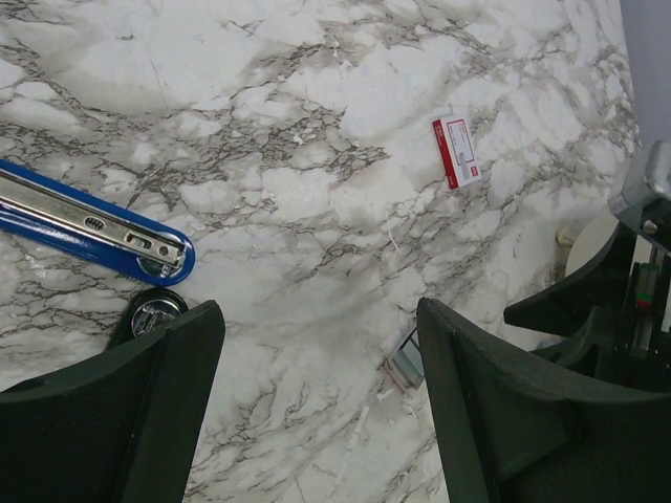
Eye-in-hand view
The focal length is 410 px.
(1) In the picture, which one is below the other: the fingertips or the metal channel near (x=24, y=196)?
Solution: the fingertips
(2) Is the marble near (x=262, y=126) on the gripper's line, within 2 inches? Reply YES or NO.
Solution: NO
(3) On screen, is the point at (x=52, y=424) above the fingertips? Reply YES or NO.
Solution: NO
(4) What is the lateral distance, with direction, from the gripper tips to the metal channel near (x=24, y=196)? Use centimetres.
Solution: left: 15.0 centimetres
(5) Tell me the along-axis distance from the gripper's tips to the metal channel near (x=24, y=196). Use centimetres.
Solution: 7.3 centimetres
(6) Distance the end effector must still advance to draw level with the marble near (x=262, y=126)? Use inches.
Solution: 7.3 inches
